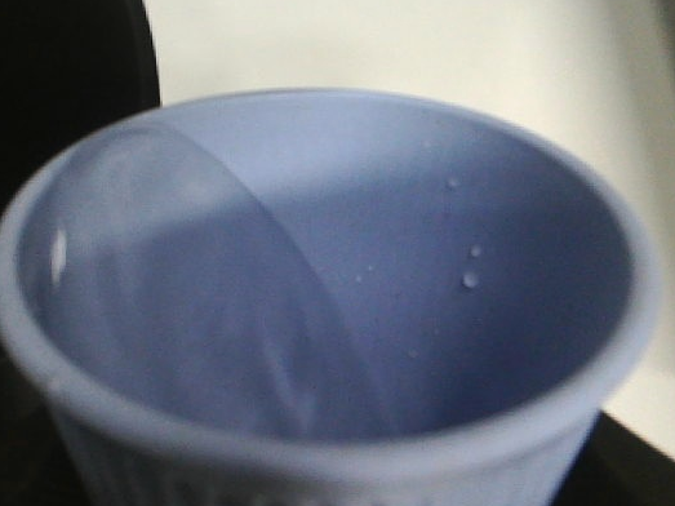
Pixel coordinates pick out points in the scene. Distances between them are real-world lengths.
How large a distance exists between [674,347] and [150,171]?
1.007 ft

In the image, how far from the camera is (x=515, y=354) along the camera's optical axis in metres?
0.107

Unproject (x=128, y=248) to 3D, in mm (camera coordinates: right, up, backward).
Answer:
(-34, 1, -102)

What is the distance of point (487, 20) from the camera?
31.9 cm

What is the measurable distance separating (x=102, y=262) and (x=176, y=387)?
0.029m

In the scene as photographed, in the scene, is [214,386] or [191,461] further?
[214,386]

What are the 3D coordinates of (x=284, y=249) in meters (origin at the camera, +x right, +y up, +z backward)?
(-0.010, 0.001, -0.122)

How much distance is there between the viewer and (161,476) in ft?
0.243

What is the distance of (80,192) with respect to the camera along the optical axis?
9.3cm

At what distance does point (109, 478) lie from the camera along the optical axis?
73 mm

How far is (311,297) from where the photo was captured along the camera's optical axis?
5.09 inches

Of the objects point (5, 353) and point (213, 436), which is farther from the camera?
point (5, 353)

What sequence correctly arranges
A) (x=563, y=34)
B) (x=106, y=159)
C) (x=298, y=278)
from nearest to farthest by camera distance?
(x=106, y=159)
(x=298, y=278)
(x=563, y=34)

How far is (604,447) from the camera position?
80 millimetres

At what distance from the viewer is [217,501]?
0.067 metres

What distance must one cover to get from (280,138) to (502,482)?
6.7 cm

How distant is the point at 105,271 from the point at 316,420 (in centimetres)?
6.4

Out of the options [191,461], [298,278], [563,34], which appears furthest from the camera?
[563,34]

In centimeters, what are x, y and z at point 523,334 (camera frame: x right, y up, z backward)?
(3.0, -1.3, -10.5)

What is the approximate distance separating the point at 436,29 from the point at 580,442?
287 mm

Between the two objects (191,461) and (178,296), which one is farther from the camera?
(178,296)

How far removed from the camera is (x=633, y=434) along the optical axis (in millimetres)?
83

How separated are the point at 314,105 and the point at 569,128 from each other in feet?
0.796
